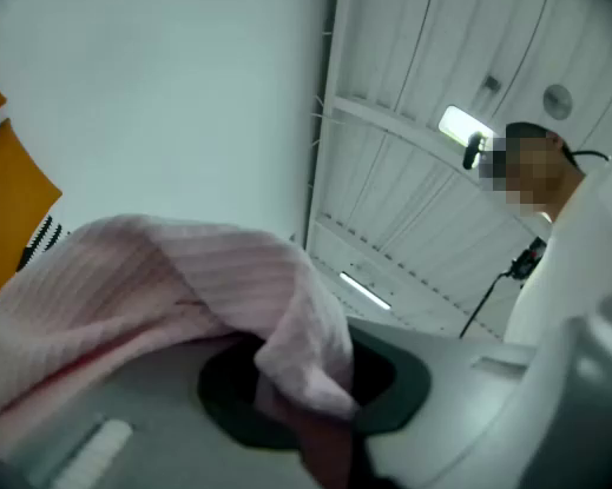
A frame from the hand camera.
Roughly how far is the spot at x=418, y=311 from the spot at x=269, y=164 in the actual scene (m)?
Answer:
3.991
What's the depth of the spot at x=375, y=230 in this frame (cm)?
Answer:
259.8
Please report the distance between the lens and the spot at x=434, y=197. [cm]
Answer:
161.9
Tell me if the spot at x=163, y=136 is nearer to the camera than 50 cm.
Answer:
no
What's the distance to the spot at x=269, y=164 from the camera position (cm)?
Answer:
157.2
